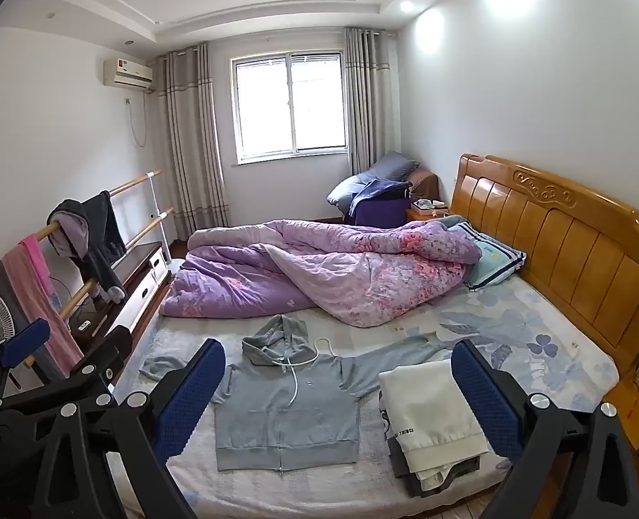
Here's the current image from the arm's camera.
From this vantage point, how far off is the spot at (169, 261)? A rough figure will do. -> The depth is 281 cm.
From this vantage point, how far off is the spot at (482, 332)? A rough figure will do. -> The depth is 104 cm.
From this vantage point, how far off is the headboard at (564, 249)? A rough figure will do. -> The depth is 98 cm.
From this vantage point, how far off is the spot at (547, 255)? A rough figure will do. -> The depth is 111 cm.
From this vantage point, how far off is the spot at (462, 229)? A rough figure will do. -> The depth is 173 cm.
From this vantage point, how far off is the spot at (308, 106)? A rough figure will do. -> The depth is 319 cm.
